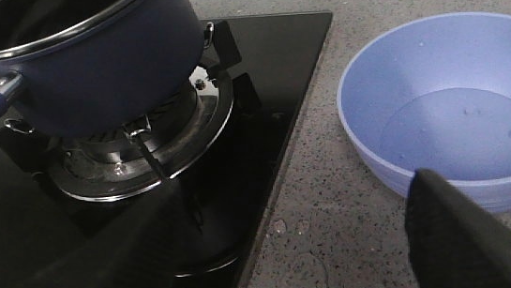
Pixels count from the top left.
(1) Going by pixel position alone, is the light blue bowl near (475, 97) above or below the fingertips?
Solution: The light blue bowl near (475, 97) appears above the fingertips in the picture.
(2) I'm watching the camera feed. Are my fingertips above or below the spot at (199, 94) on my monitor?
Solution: The fingertips appear below the spot at (199, 94) in the photo.
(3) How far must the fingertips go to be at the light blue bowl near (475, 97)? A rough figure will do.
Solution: Looks like 10 in.
